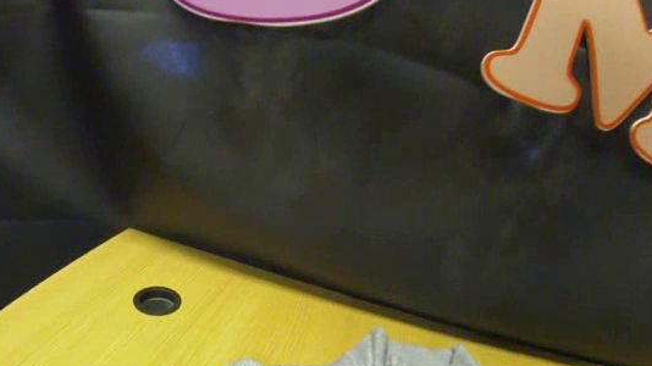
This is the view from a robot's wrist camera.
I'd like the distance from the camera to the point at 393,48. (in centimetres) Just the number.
35.8

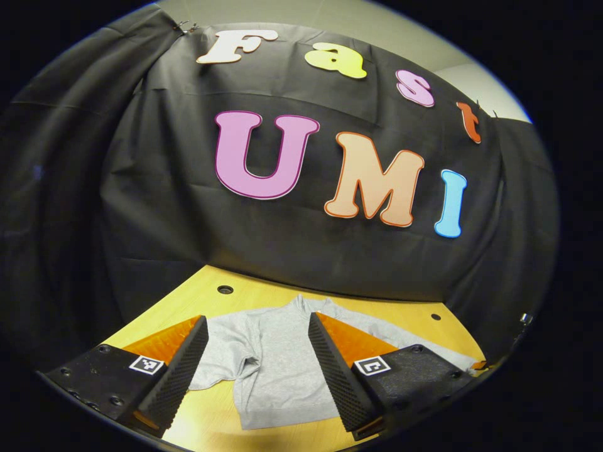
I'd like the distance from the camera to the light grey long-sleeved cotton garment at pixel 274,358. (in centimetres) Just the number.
33.7

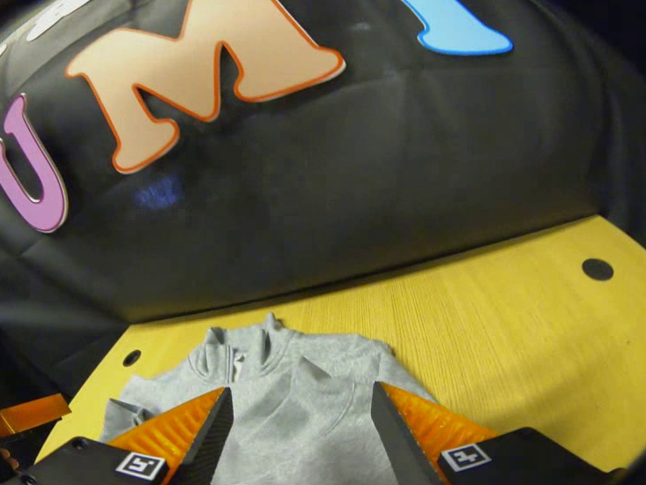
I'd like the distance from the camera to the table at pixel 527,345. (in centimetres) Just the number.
22.7

